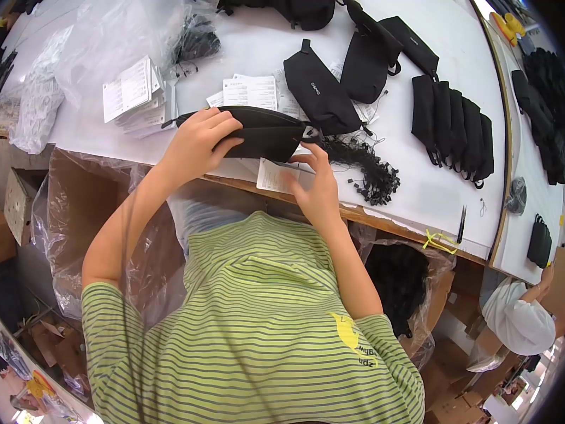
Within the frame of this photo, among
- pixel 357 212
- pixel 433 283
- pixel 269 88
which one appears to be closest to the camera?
pixel 269 88

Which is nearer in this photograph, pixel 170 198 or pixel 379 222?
pixel 379 222

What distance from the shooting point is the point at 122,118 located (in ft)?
0.922

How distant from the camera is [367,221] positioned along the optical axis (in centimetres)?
43.0

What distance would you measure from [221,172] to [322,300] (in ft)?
0.939

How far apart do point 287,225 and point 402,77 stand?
45.6cm

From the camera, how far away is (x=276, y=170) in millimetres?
365

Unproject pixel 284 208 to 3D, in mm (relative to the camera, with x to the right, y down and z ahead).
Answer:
(5, -9, 497)

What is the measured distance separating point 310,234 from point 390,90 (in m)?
0.379

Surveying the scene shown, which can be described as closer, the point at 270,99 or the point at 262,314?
the point at 262,314

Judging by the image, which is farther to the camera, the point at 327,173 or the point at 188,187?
the point at 188,187

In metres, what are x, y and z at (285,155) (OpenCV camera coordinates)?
(0.005, -0.092, 0.345)

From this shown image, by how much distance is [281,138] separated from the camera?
0.330 metres

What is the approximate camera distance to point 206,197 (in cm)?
48.8

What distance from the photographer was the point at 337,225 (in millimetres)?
352

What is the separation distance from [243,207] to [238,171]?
117 millimetres

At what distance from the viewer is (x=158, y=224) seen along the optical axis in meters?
0.675

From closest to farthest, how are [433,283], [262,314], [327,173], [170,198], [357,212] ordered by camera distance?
1. [262,314]
2. [327,173]
3. [357,212]
4. [170,198]
5. [433,283]

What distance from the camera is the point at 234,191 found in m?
0.519

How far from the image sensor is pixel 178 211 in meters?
0.464

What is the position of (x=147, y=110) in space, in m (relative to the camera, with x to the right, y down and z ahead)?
(-0.229, -0.178, 0.293)

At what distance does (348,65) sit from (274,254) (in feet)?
1.274

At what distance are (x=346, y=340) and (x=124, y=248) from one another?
13.37 inches
